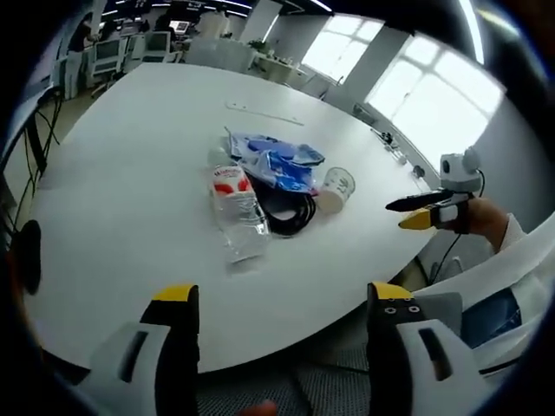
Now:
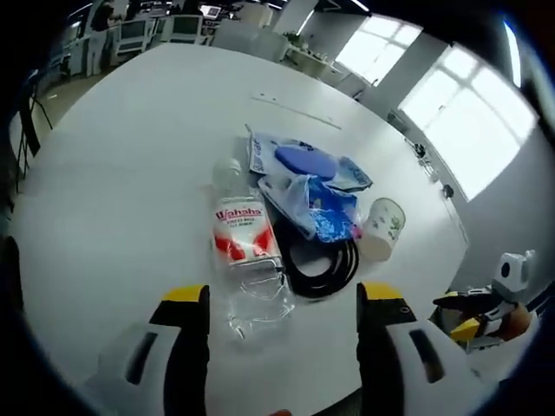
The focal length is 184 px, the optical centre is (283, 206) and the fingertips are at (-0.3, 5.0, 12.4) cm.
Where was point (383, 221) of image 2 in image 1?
[333, 181]
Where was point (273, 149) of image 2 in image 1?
[246, 142]
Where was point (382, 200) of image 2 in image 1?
[334, 169]
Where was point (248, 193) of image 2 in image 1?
[232, 162]
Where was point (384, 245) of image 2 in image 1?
[335, 198]
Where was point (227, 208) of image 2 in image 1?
[221, 169]
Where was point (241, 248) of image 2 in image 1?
[232, 189]
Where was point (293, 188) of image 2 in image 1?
[260, 161]
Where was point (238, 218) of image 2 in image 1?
[228, 173]
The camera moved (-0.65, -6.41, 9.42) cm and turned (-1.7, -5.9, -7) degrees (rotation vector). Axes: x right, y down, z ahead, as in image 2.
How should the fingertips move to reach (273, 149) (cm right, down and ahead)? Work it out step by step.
Same point in image 1: (246, 142)
Lens distortion: too large to triangulate
Estimated depth ≈ 27.5 cm
Right of the camera ≈ -1.5 cm
Down from the camera ≈ -8.8 cm
From the fingertips = (right, down, depth) − fingertips = (-1.5, -8.8, 27.5) − (-0.3, 5.0, 12.4) = (-1.2, -13.8, 15.1) cm
Between the fingers? no
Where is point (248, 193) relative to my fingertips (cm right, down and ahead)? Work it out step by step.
Same point in image 1: (232, 162)
Lens distortion: too large to triangulate
Estimated depth ≈ 15.8 cm
Right of the camera = (x − centre x) × depth ÷ focal length = (248 − 283) × 15.8 ÷ 184 = -3.0 cm
Down from the camera = (y − centre y) × depth ÷ focal length = (193 − 206) × 15.8 ÷ 184 = -1.1 cm
From the fingertips = (right, down, depth) − fingertips = (-3.0, -1.1, 15.8) − (-0.3, 5.0, 12.4) = (-2.7, -6.1, 3.4) cm
Between the fingers? no
